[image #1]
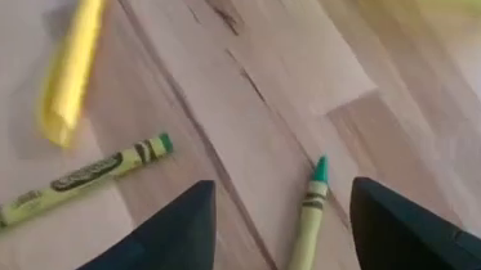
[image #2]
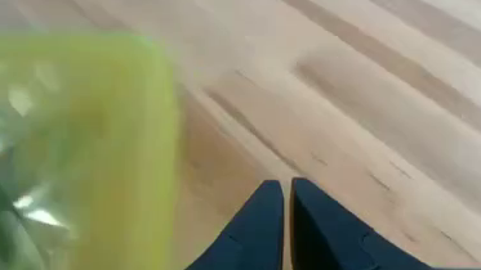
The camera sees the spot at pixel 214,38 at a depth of 26.2 centimeters.
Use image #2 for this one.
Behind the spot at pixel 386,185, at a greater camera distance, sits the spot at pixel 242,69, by 4.1 centimeters.
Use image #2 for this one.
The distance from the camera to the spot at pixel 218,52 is 25.6 centimeters.
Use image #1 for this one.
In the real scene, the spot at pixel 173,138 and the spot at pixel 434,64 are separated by 14.2 centimeters, point to point.
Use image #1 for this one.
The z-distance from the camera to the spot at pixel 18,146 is 17.1 centimeters.
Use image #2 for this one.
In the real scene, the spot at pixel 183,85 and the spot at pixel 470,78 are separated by 16.9 centimeters, point to point.
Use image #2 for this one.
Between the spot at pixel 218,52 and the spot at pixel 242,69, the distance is 2.1 centimeters.
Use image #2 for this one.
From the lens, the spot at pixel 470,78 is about 24.5 centimeters away.
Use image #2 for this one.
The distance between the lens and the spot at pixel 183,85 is 24.0 centimeters.
